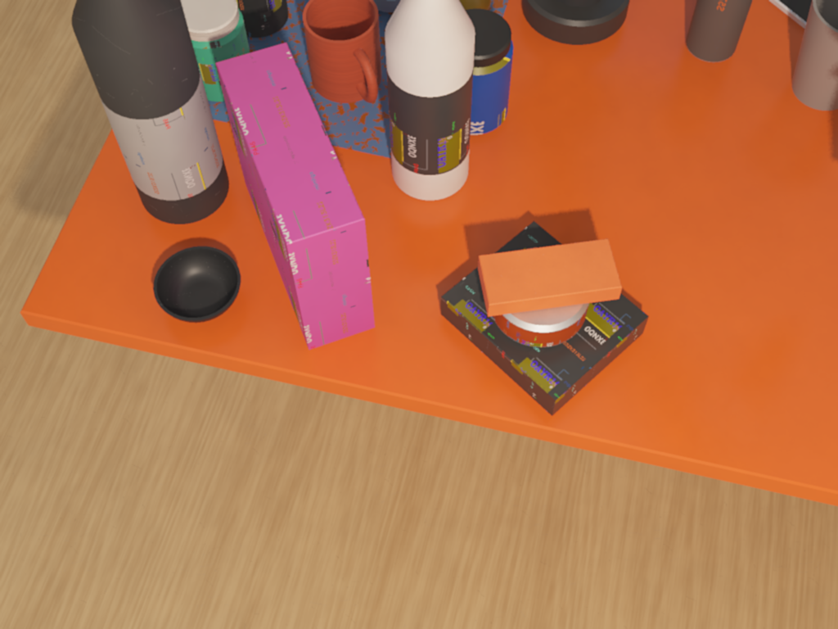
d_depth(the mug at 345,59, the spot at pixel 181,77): 0.167 m
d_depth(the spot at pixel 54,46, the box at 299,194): 1.173 m
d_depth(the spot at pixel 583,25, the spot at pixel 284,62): 0.210 m
